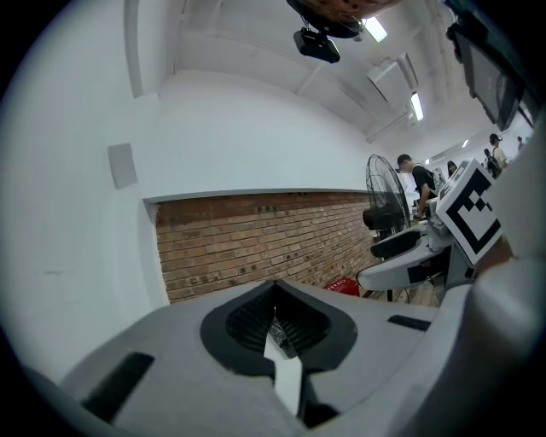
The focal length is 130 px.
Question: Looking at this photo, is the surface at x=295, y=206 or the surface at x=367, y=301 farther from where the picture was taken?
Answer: the surface at x=295, y=206

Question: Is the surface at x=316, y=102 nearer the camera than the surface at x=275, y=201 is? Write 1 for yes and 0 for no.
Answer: 0

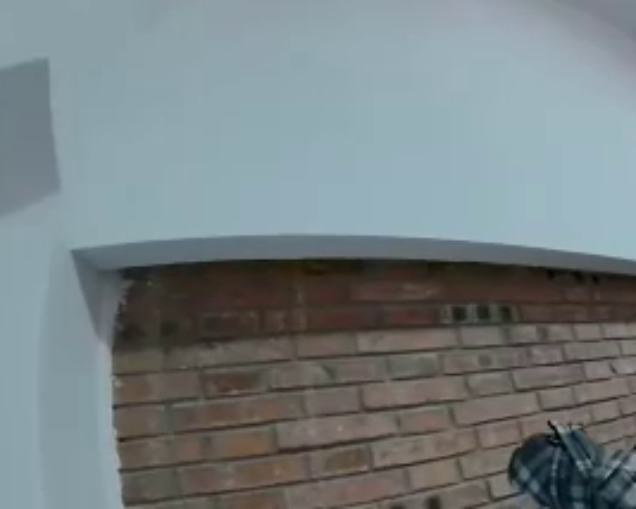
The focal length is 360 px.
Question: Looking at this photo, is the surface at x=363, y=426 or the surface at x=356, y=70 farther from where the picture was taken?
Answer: the surface at x=356, y=70

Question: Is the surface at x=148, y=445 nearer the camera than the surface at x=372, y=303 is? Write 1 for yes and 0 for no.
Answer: 1

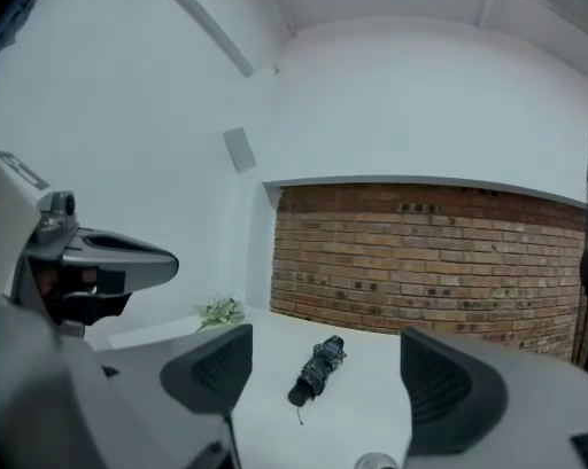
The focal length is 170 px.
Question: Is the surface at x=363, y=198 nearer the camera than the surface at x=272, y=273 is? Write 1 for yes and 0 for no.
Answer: 1

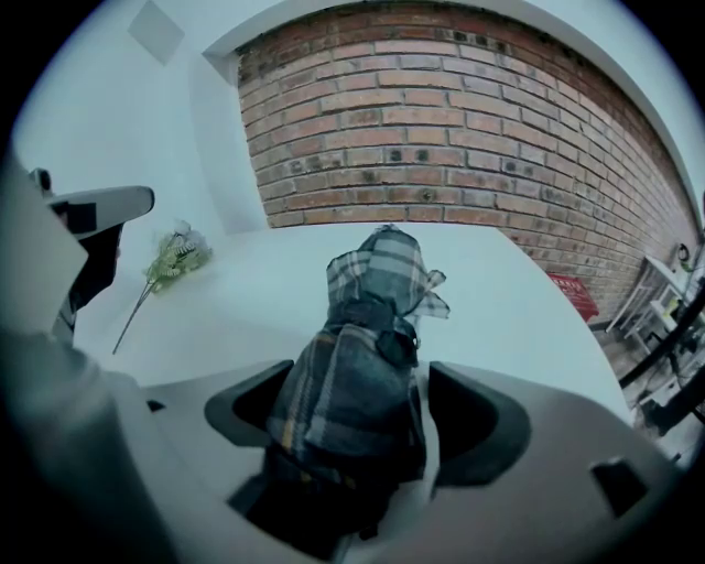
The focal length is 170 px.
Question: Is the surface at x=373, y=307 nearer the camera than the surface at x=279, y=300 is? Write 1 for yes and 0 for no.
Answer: 1

